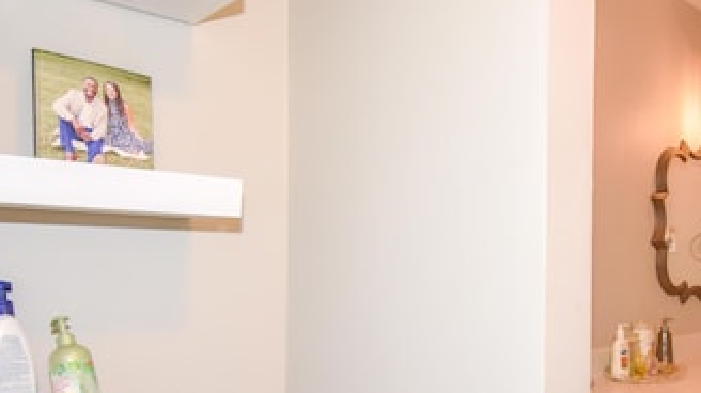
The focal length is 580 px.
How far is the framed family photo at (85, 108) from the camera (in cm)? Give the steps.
Edges: (32, 108), (152, 108)
True span: about 20.7 cm
Apparent span = 152 - 32 = 120 px
Depth = focal length * true span / apparent span = 580 * 20.7 / 120 = 100.0 cm
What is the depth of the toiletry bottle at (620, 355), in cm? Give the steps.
Edges: (620, 323), (620, 381)
True span: about 21.0 cm
Apparent span = 381 - 323 = 58 px
Depth = focal length * true span / apparent span = 580 * 21.0 / 58 = 210.0 cm
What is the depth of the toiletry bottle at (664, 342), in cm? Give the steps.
Edges: (662, 319), (665, 373)
True span: about 21.9 cm
Apparent span = sqrt((665 - 662)^2 + (373 - 319)^2) = 54 px
Depth = focal length * true span / apparent span = 580 * 21.9 / 54 = 235.2 cm
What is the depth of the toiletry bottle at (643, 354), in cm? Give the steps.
Edges: (641, 322), (641, 380)
True span: about 21.9 cm
Apparent span = 380 - 322 = 58 px
Depth = focal length * true span / apparent span = 580 * 21.9 / 58 = 219.0 cm
